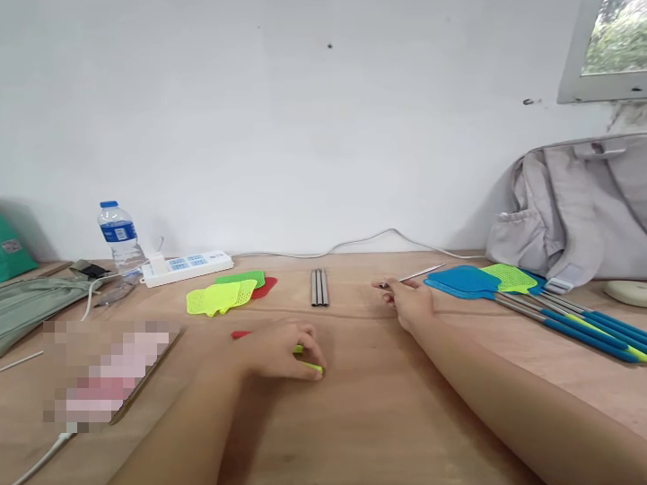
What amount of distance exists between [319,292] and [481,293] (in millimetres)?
286

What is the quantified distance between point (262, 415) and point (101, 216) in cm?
57.5

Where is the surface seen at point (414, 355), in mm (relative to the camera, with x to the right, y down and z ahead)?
(115, 193, 402)

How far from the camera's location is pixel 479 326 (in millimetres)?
467

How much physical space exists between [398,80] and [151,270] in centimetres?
73.4

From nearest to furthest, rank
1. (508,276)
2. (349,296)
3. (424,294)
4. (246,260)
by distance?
(424,294) → (349,296) → (508,276) → (246,260)

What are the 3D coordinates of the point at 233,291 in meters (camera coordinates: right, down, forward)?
(-0.175, 0.124, 0.540)

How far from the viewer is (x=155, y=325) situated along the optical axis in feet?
1.514

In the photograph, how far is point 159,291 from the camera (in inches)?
22.37

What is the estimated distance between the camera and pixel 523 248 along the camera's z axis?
2.040 ft

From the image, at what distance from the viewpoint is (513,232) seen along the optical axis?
0.629 m

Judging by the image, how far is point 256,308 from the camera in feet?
1.648

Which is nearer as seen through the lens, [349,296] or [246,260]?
[349,296]

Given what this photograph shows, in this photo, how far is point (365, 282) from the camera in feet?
1.966

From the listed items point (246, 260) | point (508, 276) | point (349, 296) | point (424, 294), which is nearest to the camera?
point (424, 294)

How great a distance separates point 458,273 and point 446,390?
0.342m

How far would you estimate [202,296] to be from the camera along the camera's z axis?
0.536m

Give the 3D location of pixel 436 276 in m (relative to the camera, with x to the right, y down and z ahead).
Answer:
(0.226, 0.089, 0.625)

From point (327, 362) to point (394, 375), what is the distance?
0.080m

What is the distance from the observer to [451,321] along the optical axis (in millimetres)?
480

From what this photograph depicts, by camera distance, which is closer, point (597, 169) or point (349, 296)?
point (349, 296)

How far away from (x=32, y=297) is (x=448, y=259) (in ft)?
2.848
